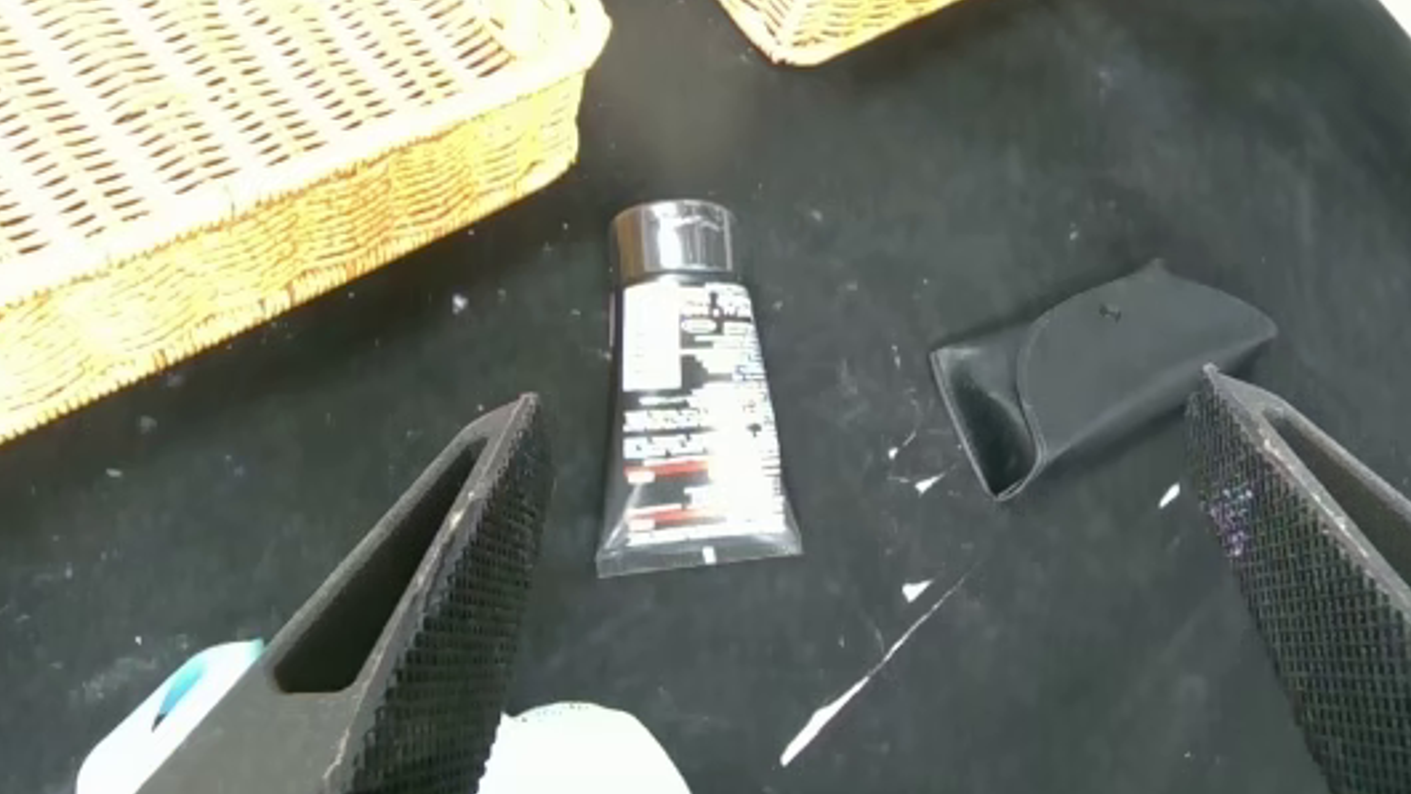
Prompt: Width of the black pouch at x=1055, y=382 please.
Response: 6.5 centimetres

